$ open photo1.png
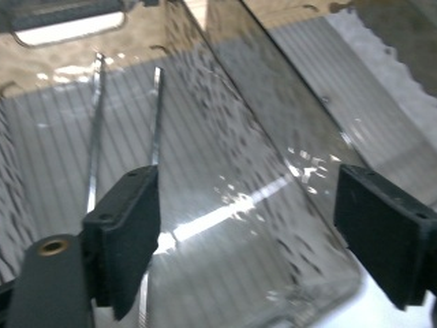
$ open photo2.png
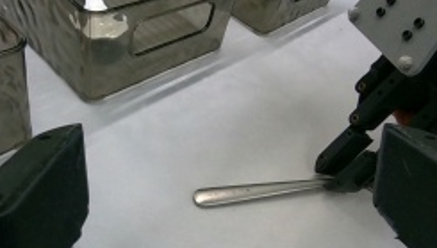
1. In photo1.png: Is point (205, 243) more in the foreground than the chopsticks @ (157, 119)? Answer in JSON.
{"answer": true}
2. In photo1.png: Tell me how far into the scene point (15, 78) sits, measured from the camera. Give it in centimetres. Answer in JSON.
{"answer_cm": 25.2}
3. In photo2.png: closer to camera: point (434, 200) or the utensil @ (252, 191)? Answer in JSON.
{"answer": "point (434, 200)"}
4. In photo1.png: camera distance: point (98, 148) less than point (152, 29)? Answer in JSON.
{"answer": true}
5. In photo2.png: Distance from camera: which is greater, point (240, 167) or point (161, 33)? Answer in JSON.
{"answer": "point (161, 33)"}
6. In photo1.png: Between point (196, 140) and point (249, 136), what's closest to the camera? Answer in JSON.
{"answer": "point (249, 136)"}
